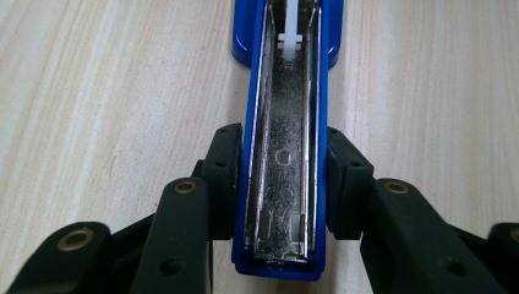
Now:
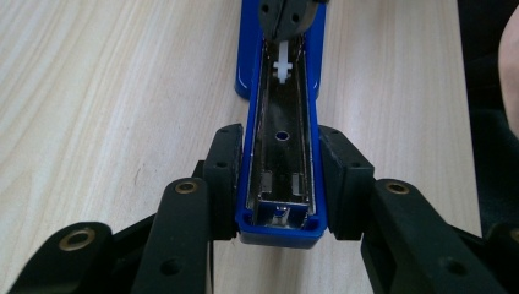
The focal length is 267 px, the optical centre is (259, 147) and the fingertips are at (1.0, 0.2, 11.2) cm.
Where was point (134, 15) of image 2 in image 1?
out of view
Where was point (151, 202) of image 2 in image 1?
[130, 198]
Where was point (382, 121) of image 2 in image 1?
[420, 90]
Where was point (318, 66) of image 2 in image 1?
[337, 27]
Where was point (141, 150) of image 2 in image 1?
[116, 132]
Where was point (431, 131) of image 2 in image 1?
[483, 101]
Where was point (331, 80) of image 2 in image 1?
[353, 39]
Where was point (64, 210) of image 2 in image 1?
[23, 209]
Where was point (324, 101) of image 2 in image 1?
[346, 64]
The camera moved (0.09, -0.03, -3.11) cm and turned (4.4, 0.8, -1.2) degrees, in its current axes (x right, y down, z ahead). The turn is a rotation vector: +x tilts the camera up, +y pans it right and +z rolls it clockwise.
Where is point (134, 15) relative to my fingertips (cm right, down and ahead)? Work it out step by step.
Match in image 1: out of view, so can't triangulate
Depth by eye: about 18.2 cm
Right of the camera: about -8.7 cm
Down from the camera: about -9.1 cm
From the fingertips = (right, down, depth) - fingertips = (-8.7, -9.1, 18.2) - (1.0, 0.2, 11.2) = (-9.7, -9.3, 7.0) cm
Between the fingers? no
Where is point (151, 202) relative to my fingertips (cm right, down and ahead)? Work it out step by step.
Match in image 1: (130, 198)
Lens distortion: small
Corrected for the turn = (130, 198) rotated by (-4.4, -0.8, 1.2) degrees = (122, 217)
Disparity in x = 122 - 151 = -29 px
Pixels from centre = 122 - 259 = -137 px
Depth = (focal length * move right - pixels from centre * move ahead) / disparity = (267 * 0.09 - (-137) * (-3.11)) / (-29) = (24.03 - 426.07) / (-29) = -402.04 / (-29) = 13.9 cm
Right of the camera = (x - centre x) * depth / focal length = (151 - 259) * 13.9 / 267 = -5.6 cm
Down from the camera = (y - centre y) * depth / focal length = (202 - 147) * 13.9 / 267 = 2.9 cm
From the fingertips = (right, down, depth) - fingertips = (-5.6, 2.9, 13.9) - (1.0, 0.2, 11.2) = (-6.6, 2.7, 2.7) cm
Between the fingers? no
